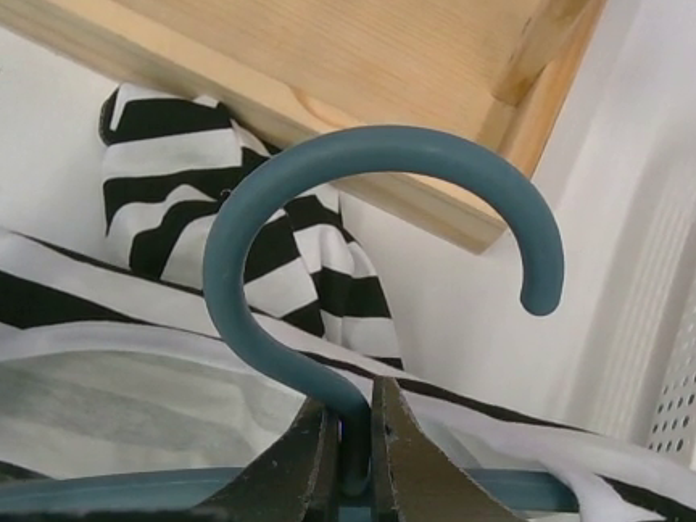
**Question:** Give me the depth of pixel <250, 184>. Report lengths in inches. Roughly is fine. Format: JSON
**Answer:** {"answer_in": 4}

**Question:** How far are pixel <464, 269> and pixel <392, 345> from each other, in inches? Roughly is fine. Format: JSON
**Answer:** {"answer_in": 3}

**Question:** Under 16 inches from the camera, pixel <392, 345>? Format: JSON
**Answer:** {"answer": true}

